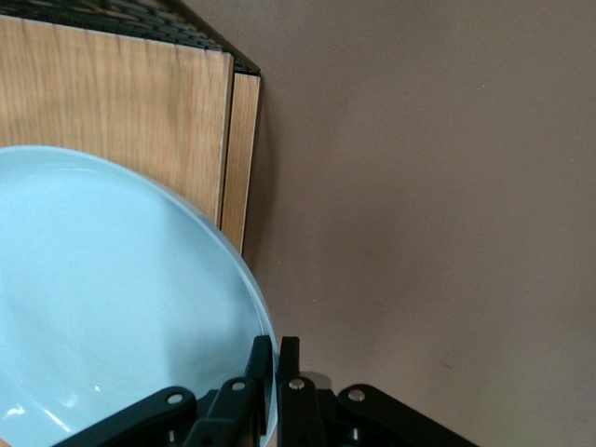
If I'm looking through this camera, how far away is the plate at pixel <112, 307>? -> 7.0 in
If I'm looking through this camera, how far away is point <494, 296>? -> 14.9 in
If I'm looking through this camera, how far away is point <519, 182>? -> 13.2 in
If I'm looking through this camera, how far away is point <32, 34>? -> 5.6 in
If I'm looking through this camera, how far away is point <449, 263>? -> 14.4 in
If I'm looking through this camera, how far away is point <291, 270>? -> 14.4 in
